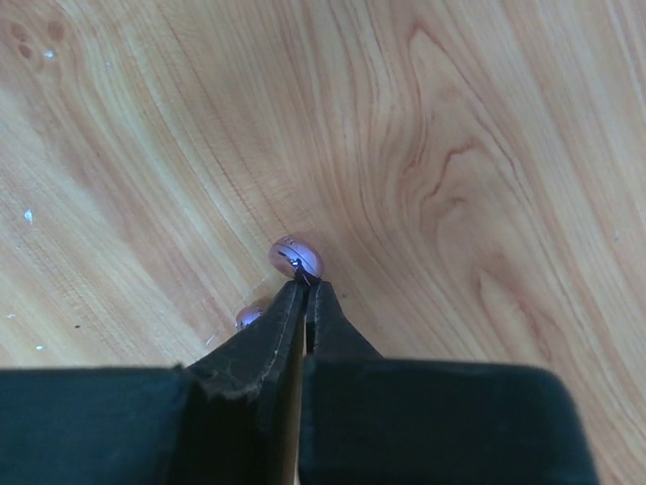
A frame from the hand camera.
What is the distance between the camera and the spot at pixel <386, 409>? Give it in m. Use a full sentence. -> The distance between the lens and the spot at pixel <386, 409> is 0.032 meters.
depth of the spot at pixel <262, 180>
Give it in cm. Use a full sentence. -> The spot at pixel <262, 180> sits 14.2 centimeters from the camera.
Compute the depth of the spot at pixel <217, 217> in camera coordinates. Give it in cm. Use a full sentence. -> In camera coordinates, the spot at pixel <217, 217> has a depth of 14.4 centimeters.
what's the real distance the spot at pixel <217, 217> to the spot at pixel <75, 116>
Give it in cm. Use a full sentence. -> The direct distance between the spot at pixel <217, 217> and the spot at pixel <75, 116> works out to 5.4 centimeters.
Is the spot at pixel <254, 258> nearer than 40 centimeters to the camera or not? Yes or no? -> yes
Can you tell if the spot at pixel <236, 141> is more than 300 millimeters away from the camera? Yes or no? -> no
